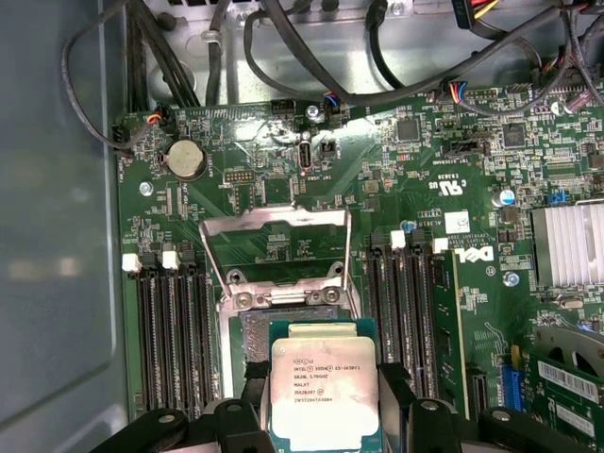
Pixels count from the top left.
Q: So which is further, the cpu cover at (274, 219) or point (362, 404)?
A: cpu cover at (274, 219)
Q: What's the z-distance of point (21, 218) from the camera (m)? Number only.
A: 0.138
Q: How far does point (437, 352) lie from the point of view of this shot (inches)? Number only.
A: 7.6
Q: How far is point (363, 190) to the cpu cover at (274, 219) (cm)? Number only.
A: 5.1
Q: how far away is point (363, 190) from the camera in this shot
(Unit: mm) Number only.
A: 204
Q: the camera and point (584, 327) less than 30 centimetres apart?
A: yes
